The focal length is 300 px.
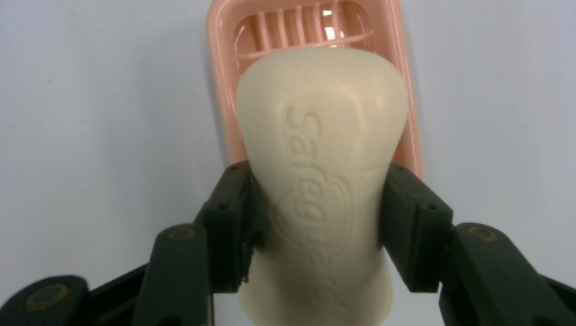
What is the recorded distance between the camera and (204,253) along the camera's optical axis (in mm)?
63

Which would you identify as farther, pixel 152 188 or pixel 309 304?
pixel 152 188

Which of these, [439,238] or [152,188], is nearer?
[439,238]

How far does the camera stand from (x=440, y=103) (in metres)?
0.169

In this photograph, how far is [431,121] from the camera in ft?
0.557

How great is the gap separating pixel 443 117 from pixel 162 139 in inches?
6.25

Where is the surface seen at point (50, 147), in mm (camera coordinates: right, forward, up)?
(-124, 153, 9)

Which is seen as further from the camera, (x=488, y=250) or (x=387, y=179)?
(x=387, y=179)

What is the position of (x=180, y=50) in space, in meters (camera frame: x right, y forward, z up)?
(-0.055, 0.152, 0.059)

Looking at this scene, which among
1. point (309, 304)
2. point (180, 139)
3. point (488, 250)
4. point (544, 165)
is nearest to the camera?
point (488, 250)

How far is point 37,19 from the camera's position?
14.5cm

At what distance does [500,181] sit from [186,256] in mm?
192

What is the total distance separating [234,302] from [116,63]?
0.148 m

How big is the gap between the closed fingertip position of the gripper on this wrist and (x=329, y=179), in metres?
0.032

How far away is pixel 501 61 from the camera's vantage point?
168mm

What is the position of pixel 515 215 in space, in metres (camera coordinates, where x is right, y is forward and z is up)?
(0.143, 0.183, -0.032)

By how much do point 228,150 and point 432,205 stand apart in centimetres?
10.6

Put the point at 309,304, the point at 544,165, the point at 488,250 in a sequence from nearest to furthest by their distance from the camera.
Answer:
the point at 488,250, the point at 309,304, the point at 544,165

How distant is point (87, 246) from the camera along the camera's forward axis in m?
0.162

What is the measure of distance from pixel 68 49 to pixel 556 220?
30.0 cm

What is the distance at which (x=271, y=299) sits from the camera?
9.2 cm

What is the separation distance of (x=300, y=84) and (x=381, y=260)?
59 mm

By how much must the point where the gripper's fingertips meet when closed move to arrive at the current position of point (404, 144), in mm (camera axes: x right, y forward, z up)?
(51, 38, 18)

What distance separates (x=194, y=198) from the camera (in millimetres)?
164

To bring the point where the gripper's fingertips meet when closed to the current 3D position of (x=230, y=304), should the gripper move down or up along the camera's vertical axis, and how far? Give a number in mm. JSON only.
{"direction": "down", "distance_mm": 76}

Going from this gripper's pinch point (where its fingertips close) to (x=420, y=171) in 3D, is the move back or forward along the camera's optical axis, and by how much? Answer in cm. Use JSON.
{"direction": "forward", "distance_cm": 3.6}

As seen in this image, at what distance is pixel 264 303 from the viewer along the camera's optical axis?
93 mm
